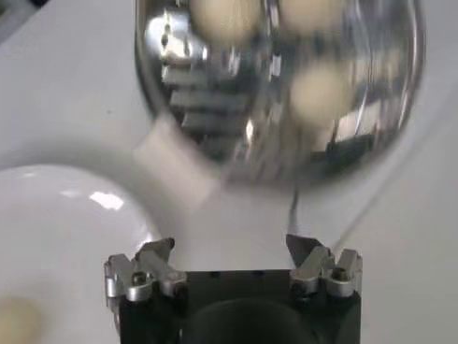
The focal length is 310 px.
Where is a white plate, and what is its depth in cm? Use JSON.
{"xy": [45, 219], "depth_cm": 43.5}
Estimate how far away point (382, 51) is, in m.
0.345
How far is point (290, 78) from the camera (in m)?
0.354
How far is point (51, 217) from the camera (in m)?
0.437
